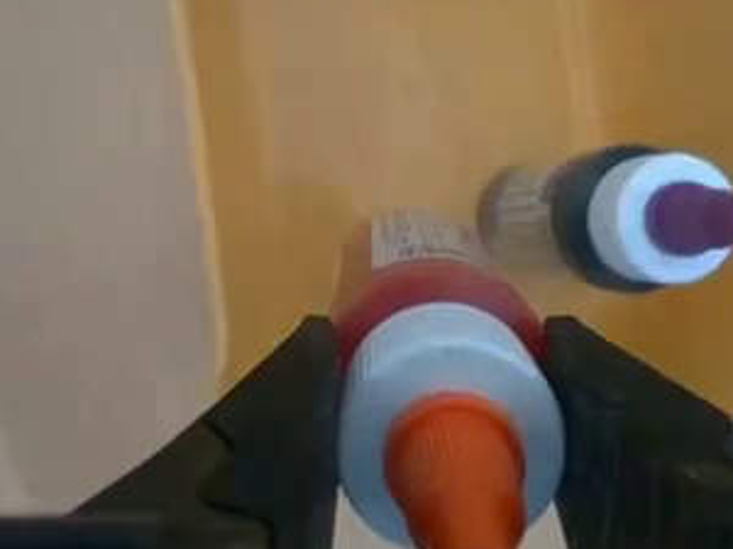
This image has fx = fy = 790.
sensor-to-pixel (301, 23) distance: 25 cm
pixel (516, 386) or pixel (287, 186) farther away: pixel (287, 186)
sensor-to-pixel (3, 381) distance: 25 cm
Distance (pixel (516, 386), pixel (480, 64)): 18 cm
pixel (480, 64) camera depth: 25 cm
